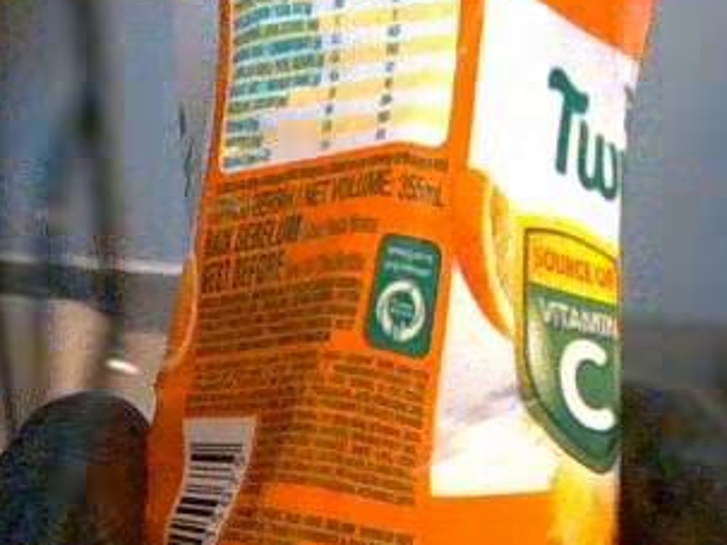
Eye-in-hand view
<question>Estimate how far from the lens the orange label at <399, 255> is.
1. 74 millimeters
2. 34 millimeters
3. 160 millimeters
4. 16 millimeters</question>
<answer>1. 74 millimeters</answer>
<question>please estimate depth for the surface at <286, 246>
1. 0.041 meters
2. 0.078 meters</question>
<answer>2. 0.078 meters</answer>
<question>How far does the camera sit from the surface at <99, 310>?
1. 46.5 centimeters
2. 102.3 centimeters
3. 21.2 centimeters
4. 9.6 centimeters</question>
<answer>2. 102.3 centimeters</answer>
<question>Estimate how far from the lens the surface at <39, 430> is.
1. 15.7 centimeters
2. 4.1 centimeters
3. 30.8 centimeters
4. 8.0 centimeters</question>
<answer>4. 8.0 centimeters</answer>
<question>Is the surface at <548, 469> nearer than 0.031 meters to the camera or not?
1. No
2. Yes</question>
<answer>1. No</answer>
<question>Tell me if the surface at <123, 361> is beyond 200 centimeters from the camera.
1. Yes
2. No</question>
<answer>2. No</answer>
